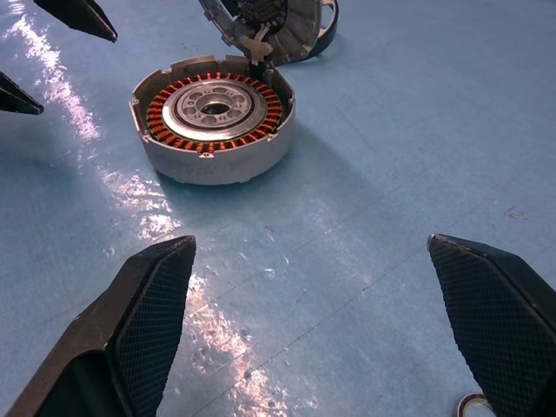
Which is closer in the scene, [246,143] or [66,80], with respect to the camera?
[246,143]

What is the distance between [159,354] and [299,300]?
0.098 metres

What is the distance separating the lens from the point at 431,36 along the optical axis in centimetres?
32.0

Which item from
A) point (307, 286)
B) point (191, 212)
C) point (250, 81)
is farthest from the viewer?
point (250, 81)

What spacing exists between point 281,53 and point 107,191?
0.431ft

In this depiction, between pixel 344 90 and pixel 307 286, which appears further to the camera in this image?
pixel 344 90

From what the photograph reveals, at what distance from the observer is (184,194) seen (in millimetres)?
204

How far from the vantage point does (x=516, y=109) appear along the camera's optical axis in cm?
25.3

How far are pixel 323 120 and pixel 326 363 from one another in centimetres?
16.1

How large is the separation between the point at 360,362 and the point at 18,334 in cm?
15.1

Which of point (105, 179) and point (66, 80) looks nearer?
point (105, 179)

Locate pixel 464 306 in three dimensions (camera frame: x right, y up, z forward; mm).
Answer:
(47, -24, 85)

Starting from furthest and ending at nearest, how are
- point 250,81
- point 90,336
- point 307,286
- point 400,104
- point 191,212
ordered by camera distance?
1. point 400,104
2. point 250,81
3. point 191,212
4. point 307,286
5. point 90,336

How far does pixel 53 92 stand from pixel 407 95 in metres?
0.271

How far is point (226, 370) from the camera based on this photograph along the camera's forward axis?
0.146 meters

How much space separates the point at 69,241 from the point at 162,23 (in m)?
0.251

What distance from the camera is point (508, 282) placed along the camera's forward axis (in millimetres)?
70

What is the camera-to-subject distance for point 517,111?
25.2 cm

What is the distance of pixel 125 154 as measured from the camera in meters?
0.223

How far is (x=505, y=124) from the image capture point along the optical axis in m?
0.243

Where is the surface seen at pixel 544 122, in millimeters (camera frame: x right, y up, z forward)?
(194, 63, 246)

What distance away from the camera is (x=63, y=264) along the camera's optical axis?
0.571ft

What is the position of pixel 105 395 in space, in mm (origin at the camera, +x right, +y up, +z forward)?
(-30, -33, 61)
